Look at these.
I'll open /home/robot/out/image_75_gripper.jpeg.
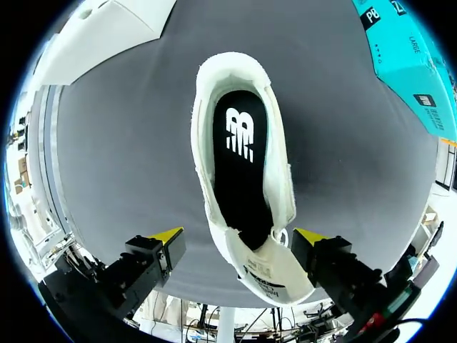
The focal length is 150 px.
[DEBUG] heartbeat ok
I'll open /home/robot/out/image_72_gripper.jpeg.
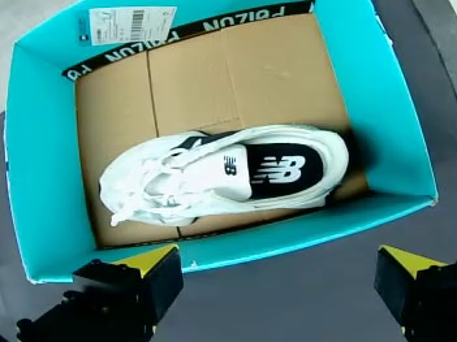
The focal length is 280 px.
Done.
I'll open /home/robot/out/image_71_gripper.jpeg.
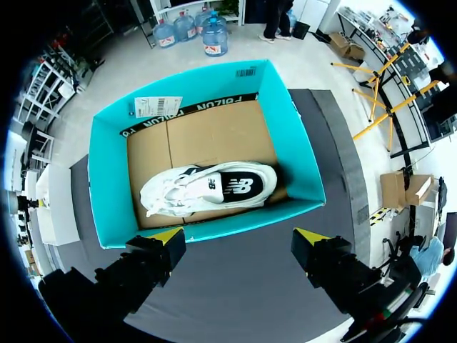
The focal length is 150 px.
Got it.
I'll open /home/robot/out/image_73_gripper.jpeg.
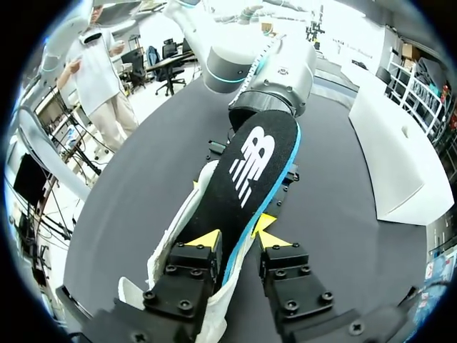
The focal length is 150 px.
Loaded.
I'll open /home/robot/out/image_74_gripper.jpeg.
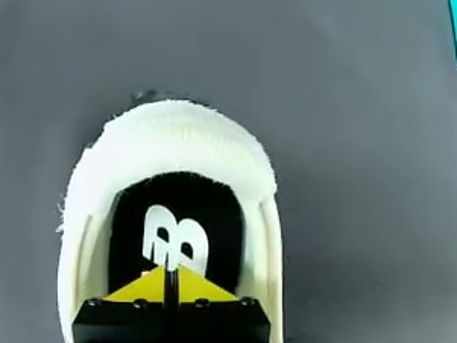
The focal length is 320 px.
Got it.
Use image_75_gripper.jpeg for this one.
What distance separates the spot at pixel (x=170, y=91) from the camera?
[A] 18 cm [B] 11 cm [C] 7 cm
A
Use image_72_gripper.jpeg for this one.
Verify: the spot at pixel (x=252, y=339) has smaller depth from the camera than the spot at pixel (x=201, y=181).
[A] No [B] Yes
A
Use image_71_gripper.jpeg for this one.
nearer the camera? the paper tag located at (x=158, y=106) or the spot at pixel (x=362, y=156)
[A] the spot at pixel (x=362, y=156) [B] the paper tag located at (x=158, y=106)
B
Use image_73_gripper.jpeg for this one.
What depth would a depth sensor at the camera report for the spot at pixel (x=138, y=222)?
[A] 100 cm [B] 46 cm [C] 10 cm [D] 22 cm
D
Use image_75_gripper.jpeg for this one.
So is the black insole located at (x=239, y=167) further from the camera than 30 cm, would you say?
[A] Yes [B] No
B
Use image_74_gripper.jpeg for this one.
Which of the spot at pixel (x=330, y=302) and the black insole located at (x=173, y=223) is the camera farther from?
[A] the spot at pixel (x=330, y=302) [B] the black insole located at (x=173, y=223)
A
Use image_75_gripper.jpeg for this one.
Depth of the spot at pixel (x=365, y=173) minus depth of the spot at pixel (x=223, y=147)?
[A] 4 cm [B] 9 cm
A
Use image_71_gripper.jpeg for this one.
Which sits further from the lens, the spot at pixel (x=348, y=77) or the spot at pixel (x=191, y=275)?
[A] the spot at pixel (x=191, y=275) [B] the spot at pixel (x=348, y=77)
B
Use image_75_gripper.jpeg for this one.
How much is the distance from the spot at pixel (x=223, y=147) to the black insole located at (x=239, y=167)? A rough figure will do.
3 cm
